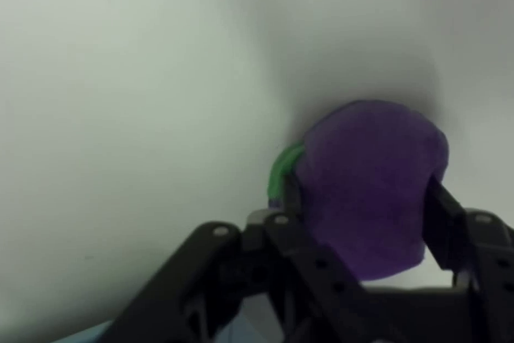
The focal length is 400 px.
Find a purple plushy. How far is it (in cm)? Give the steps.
Location: (374, 178)
Endpoints: (308, 129), (422, 224)
Span in pixels = √((422 - 308)² + (224 - 129)²) = 148 px
True span ≈ 6.0 cm
Depth = focal length · true span / span in pixels = 400 · 6.0 / 148 = 16.2 cm
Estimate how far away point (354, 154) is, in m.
0.156
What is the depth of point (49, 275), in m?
0.234
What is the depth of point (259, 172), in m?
0.205
